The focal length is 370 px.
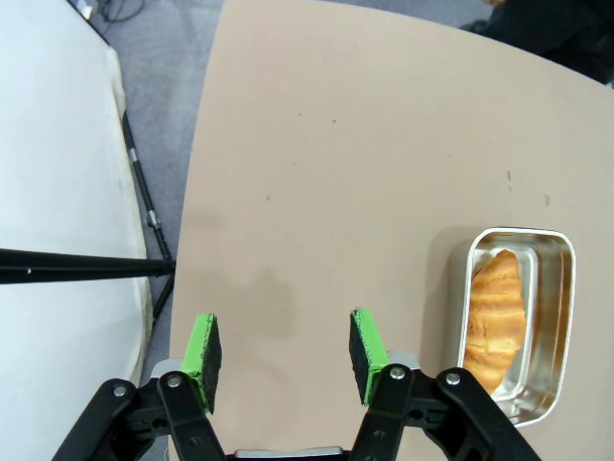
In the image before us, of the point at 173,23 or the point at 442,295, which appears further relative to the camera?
the point at 173,23

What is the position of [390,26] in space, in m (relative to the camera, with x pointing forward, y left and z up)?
(0.346, -0.091, 0.219)

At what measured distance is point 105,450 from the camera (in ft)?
0.238

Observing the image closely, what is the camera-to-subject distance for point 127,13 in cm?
124.9

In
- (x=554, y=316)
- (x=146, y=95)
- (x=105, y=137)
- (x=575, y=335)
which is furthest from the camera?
(x=146, y=95)

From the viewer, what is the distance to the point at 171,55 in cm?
123.8

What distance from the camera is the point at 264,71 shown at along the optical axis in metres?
0.336

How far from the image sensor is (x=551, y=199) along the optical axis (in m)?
0.341

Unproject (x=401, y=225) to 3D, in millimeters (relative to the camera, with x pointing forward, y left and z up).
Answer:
(331, -88, 5)

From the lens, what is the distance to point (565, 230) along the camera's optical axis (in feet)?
1.115

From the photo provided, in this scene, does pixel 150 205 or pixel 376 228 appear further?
pixel 150 205

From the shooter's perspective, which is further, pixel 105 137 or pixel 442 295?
pixel 105 137

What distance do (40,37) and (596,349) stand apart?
1336 mm

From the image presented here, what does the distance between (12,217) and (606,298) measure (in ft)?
3.197

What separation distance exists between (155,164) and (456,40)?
1092 millimetres

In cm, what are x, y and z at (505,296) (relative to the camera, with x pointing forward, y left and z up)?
(28.7, -17.5, -5.7)

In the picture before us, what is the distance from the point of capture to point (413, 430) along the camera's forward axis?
1.029ft

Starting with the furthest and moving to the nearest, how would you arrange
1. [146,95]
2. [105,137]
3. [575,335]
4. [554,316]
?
[146,95] → [105,137] → [575,335] → [554,316]

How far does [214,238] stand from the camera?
0.322 meters

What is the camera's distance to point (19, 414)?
0.453 metres

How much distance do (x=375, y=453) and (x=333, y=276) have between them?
25.3 cm

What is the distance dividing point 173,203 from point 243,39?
0.931m

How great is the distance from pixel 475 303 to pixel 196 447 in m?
0.278
